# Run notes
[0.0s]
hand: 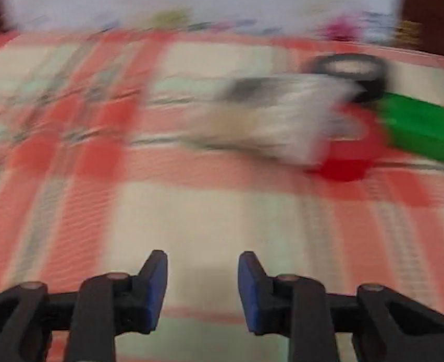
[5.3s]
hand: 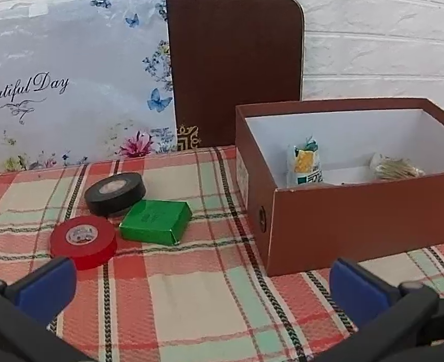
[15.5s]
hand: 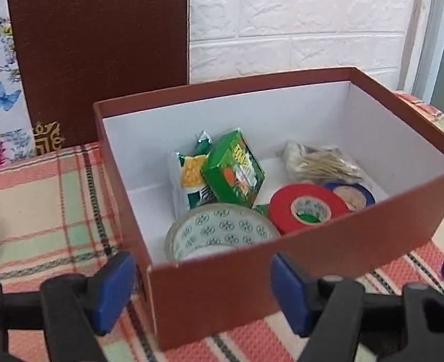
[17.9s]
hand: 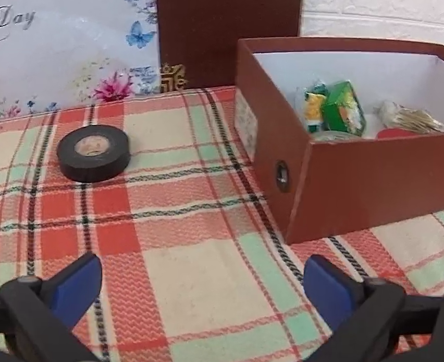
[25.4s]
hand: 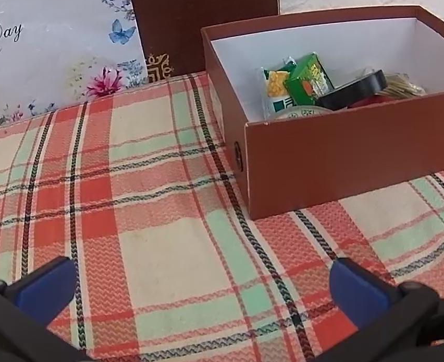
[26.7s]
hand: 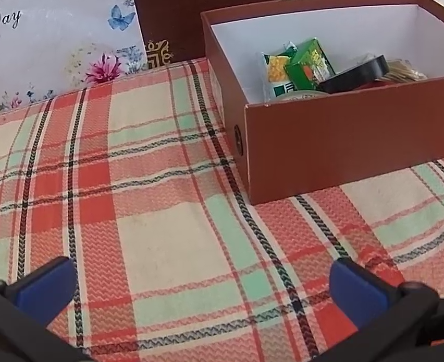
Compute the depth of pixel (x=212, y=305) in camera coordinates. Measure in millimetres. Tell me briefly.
249 millimetres.
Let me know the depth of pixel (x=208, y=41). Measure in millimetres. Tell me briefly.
Maybe 350 millimetres.
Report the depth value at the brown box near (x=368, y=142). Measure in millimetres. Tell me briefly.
Around 289 millimetres.
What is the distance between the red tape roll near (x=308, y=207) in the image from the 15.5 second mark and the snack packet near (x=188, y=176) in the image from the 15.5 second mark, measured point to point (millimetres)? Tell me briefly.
It comes to 102 millimetres.
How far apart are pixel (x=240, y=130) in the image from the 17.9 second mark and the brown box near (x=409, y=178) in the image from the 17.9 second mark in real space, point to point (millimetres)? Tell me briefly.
Straight line: 178 millimetres.
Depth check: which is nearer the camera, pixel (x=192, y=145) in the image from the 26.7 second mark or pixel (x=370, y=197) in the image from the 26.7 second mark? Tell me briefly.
Pixel (x=370, y=197) in the image from the 26.7 second mark is nearer.
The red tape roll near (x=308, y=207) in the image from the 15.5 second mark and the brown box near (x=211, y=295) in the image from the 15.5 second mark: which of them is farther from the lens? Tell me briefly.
The red tape roll lies farther out.
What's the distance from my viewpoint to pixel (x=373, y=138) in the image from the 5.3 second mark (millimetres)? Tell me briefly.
It's 489 millimetres away.
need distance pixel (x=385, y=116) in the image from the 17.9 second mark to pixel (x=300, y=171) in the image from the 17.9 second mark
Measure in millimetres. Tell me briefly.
Around 222 millimetres, point to point.
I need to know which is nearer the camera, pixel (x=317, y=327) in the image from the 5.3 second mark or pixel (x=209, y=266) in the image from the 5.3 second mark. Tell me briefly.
Should be pixel (x=317, y=327) in the image from the 5.3 second mark.
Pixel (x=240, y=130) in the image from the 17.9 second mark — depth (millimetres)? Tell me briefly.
Pixel (x=240, y=130) in the image from the 17.9 second mark sits about 394 millimetres away.
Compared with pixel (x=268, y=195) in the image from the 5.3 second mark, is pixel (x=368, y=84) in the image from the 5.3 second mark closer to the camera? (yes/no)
No
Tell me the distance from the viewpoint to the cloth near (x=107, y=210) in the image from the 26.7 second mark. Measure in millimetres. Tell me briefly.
Somewhere near 319 millimetres.
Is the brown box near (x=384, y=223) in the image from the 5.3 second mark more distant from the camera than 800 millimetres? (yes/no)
No
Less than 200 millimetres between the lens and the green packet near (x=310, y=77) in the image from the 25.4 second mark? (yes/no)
No
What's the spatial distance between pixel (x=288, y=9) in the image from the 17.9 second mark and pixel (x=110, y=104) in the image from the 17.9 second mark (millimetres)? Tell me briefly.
Roughly 262 millimetres.
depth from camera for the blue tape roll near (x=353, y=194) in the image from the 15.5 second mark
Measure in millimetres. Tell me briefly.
It's 353 millimetres away.
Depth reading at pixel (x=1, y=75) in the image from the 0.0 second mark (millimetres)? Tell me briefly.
Looks like 300 millimetres.
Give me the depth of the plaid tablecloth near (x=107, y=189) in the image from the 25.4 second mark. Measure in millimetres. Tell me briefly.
357 millimetres from the camera.
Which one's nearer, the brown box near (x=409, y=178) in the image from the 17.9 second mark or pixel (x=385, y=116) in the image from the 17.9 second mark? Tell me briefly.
I'd say the brown box near (x=409, y=178) in the image from the 17.9 second mark.
